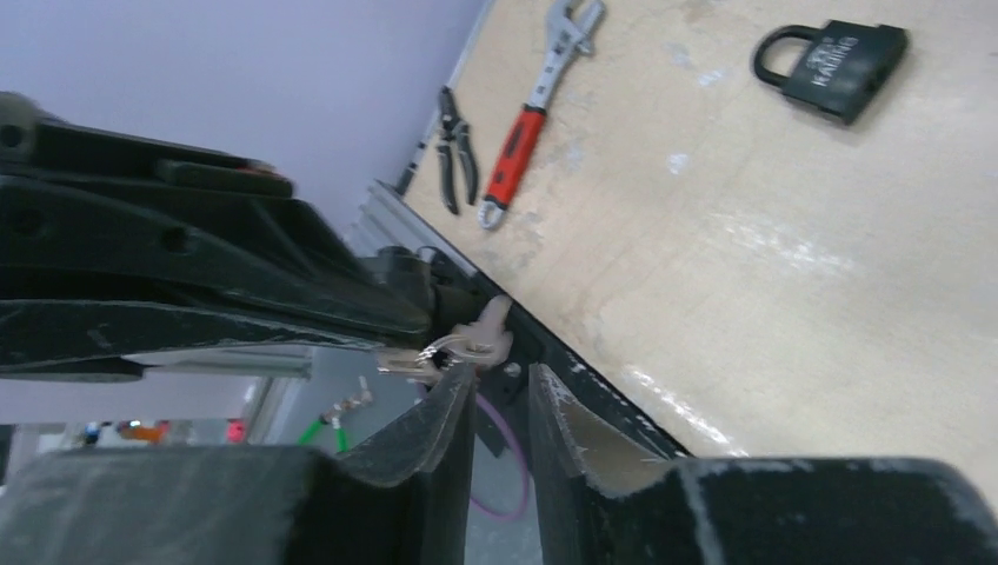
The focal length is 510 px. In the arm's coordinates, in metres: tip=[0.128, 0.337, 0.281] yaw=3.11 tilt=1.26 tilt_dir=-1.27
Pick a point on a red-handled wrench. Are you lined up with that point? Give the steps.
Red-handled wrench: at (536, 112)
Spot straight below the gripper: (795, 416)
Gap right in the image ≈ -0.180 m
Gap up in the image ≈ 0.303 m
Image right, in the arm's axes = (cos(yaw), sin(yaw)) = (cos(3.11), sin(3.11)) = (-1.000, 0.032)
Image up, in the arm's axes = (-sin(yaw), cos(yaw)) = (-0.032, -1.000)
Move = gap right * image right + gap up * image up = -0.180 * (-1.000, 0.032) + 0.303 * (-0.032, -1.000) = (0.170, -0.309) m
Target = tip + move = (0.128, 0.337) + (0.170, -0.309) = (0.298, 0.028) m
Distance to move = sqrt(0.170^2 + (-0.309)^2) = 0.353 m
Lined up (within 0.02 m)? 0.353 >= 0.02, so no
